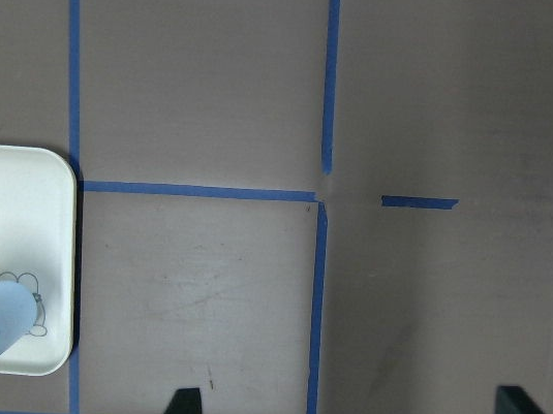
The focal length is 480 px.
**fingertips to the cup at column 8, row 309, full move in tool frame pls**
28.0 cm left / 4.7 cm down / 25.5 cm forward

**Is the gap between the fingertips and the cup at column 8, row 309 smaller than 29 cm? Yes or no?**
no

